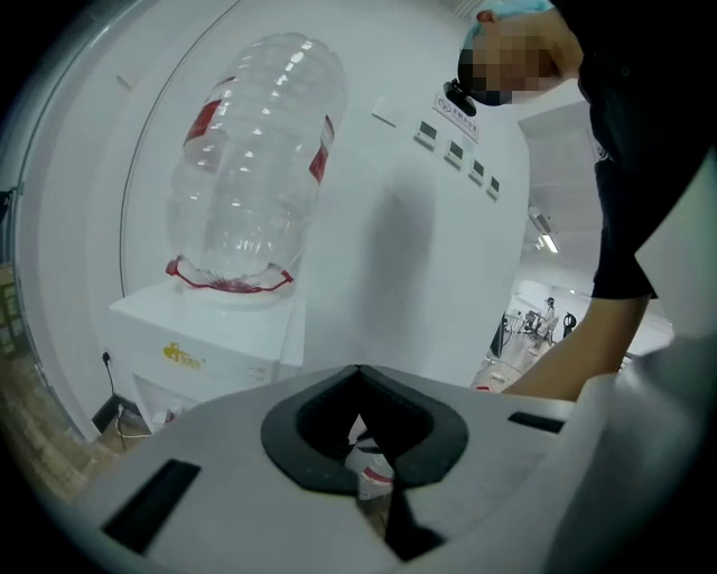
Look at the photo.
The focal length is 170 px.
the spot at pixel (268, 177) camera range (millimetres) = 181
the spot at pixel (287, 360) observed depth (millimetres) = 179
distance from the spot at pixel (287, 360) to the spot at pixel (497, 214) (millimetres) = 922
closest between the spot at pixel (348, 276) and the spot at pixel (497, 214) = spot at pixel (348, 276)
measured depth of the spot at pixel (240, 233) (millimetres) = 267
